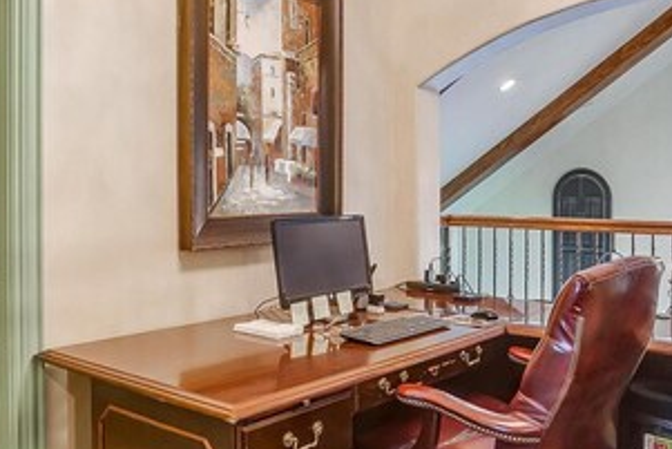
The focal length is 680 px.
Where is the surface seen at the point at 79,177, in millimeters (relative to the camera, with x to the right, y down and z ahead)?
(-851, -161, 2373)

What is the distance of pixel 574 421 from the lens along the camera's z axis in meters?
1.89

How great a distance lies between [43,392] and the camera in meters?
2.30

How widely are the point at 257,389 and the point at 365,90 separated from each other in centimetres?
203

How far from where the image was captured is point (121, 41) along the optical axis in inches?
97.2

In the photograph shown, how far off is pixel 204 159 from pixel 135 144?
0.27 metres

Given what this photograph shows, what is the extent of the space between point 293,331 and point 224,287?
0.53 metres

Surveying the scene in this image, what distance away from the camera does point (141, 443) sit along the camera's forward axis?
1.99m

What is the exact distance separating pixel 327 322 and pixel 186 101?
991 mm

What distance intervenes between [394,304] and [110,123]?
1363 mm

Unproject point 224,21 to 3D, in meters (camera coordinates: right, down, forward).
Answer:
(-0.43, -0.80, 2.71)

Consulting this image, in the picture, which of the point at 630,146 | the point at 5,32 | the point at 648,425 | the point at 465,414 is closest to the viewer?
the point at 465,414

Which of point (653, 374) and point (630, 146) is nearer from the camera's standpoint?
point (653, 374)

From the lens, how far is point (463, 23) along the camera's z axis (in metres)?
3.34

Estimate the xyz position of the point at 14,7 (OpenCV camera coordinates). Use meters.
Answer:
(-0.99, -0.68, 2.21)

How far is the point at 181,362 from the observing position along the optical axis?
2.09m

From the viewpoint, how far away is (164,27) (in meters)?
2.59

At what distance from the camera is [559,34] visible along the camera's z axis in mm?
5227

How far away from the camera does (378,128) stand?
355 centimetres

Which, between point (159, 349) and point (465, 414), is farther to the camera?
point (159, 349)

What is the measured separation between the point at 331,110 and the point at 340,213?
0.50 metres

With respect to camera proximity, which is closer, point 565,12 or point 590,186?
point 565,12

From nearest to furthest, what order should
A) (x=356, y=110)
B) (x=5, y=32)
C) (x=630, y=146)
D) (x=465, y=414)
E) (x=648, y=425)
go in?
(x=465, y=414)
(x=5, y=32)
(x=648, y=425)
(x=356, y=110)
(x=630, y=146)
